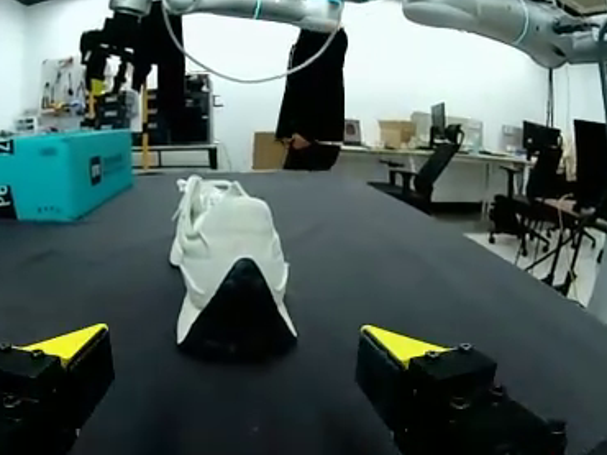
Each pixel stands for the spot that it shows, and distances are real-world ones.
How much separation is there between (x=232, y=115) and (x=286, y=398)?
10.692ft

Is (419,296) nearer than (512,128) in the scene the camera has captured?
Yes

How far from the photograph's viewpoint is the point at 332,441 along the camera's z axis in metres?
0.175

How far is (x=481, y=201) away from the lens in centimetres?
395.8

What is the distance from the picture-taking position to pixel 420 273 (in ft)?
1.360

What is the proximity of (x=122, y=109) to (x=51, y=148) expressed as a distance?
2.601 meters

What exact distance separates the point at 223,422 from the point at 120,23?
0.755m

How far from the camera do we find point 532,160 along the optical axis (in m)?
3.525

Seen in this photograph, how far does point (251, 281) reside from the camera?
0.221m

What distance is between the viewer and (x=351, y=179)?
1.079 m

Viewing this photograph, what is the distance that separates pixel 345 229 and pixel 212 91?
8.807ft

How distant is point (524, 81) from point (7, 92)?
20.670 ft

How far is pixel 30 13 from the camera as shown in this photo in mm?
2455

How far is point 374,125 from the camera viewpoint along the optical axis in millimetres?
3478

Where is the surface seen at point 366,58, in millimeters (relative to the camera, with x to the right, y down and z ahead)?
(724, -1730, 3287)

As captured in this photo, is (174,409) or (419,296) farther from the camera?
(419,296)

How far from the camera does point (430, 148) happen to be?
128.46 inches

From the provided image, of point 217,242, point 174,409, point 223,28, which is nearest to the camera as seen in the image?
point 174,409

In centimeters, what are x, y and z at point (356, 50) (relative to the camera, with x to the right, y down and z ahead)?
(62.1, -180.6, 324.7)

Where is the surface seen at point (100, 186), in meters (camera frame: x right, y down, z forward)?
(-0.422, -0.082, 0.634)

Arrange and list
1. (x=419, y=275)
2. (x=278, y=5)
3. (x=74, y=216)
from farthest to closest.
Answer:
(x=278, y=5) > (x=74, y=216) > (x=419, y=275)

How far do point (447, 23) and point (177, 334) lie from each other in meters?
0.636

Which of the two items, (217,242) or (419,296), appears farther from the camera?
(419,296)
